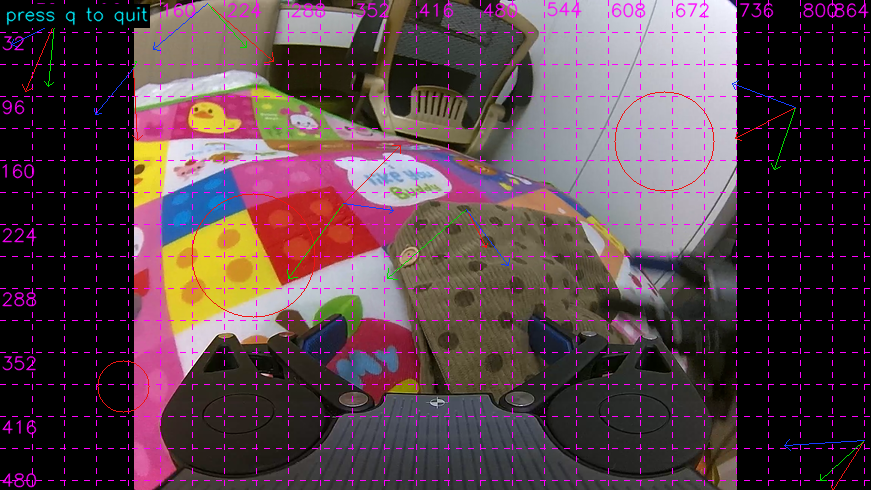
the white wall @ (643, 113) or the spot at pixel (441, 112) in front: The white wall @ (643, 113).
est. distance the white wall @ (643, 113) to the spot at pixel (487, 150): 709 mm.
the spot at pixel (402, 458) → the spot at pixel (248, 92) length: 768 mm.
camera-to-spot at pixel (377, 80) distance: 741 mm.
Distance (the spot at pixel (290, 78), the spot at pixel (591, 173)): 1337 mm.
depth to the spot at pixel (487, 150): 1156 mm.
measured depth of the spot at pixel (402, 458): 45 mm.
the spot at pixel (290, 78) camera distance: 1045 mm.
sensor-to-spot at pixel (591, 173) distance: 716 mm.
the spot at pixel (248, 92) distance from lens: 495 mm.
